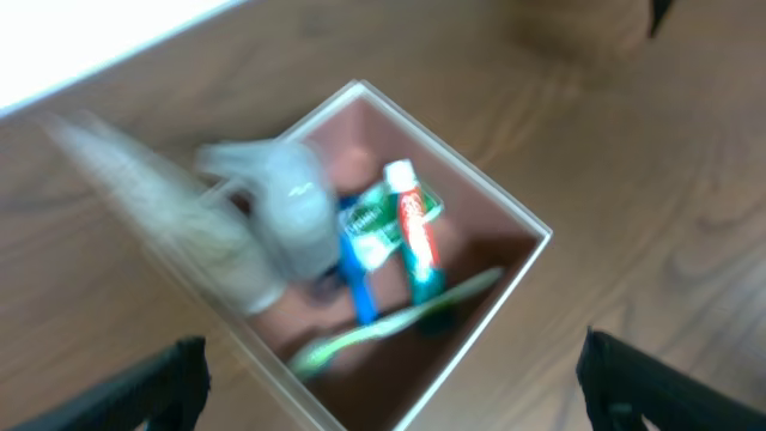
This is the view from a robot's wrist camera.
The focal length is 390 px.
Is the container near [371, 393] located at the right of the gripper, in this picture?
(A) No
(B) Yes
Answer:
A
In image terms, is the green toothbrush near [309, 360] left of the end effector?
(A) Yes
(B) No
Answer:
A
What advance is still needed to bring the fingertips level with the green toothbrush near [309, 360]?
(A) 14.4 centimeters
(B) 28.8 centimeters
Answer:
A
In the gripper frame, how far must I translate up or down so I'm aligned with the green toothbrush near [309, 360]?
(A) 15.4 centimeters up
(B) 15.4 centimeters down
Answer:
B
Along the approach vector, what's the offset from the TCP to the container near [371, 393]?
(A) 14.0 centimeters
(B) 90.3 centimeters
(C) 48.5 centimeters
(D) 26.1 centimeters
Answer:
A
